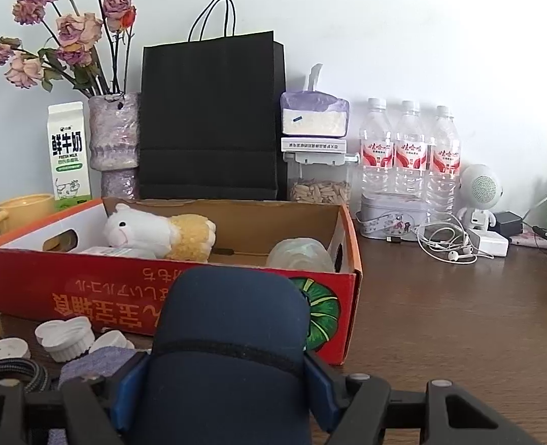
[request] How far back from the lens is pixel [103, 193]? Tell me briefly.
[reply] About 70.2 cm.
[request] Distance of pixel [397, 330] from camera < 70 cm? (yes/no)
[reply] yes
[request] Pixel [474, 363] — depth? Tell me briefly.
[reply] Close to 25.4 cm.
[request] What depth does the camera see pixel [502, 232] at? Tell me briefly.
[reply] Estimated at 60.8 cm.
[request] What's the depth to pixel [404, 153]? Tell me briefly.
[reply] 63.0 cm from the camera.
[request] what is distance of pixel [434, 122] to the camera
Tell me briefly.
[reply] 63.0 cm, roughly.
